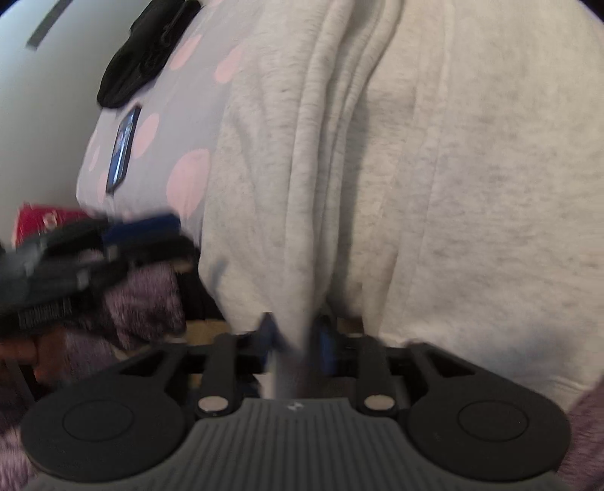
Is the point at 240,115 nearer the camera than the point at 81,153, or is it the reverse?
Measured from the camera, the closer of the point at 240,115 and the point at 81,153 is the point at 240,115.
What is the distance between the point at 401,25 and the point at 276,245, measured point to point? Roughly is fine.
The point at 401,25 and the point at 276,245 sit about 16 cm from each other.
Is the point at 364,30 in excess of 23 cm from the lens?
no
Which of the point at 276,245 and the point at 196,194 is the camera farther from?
In this photo, of the point at 276,245 and the point at 196,194, the more distant one is the point at 196,194.
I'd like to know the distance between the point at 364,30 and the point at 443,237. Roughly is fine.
Going straight from the point at 364,30 to the point at 443,237 covers 13 cm.
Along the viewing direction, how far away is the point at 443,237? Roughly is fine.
In camera coordinates, the point at 443,237 has a depth of 10 cm.
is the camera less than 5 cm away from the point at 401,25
no
